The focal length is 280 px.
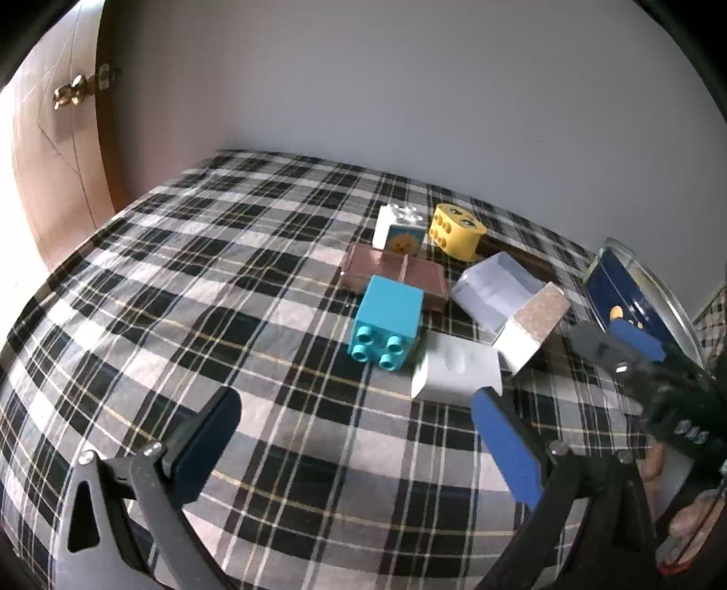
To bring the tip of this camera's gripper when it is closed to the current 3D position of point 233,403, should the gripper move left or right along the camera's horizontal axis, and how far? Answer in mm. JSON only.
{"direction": "left", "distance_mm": 46}

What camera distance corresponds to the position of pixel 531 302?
0.154 metres

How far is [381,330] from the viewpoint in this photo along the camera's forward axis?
137mm

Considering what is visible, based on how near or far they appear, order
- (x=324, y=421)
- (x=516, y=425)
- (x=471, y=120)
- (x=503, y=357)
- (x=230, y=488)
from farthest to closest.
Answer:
(x=471, y=120) → (x=503, y=357) → (x=324, y=421) → (x=230, y=488) → (x=516, y=425)

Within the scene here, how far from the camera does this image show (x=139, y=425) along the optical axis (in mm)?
103

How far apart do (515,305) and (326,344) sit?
0.139 metres

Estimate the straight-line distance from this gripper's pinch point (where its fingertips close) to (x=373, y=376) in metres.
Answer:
0.023

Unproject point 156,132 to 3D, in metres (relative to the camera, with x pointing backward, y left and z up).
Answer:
(-0.380, 0.418, 0.376)

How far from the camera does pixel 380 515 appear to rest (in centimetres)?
9.9

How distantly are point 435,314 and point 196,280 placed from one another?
0.176 metres

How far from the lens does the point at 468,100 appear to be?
0.939 feet

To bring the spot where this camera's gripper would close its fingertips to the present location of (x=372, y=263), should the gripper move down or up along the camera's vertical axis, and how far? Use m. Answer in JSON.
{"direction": "up", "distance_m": 0.068}

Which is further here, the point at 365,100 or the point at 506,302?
the point at 365,100

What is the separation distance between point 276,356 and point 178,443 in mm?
87

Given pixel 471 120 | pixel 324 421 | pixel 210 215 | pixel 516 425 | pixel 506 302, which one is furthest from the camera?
pixel 471 120

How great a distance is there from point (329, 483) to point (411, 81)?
1.472ft

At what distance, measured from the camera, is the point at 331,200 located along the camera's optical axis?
29.2 cm

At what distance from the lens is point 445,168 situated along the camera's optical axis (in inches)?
14.57

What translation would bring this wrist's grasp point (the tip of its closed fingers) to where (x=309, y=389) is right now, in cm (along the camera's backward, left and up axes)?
(-0.8, 2.4, -0.6)

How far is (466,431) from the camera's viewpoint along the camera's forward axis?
13.3 centimetres

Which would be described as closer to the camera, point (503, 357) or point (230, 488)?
point (230, 488)

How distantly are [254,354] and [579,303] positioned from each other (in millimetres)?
332

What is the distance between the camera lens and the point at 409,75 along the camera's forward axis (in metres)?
0.280

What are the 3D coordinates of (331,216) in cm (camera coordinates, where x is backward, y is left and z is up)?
(-26.5, 2.4, 9.4)

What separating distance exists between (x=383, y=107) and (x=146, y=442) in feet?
1.481

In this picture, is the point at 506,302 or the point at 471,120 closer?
the point at 506,302

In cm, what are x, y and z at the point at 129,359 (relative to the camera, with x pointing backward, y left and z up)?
(-12.6, 13.6, -3.0)
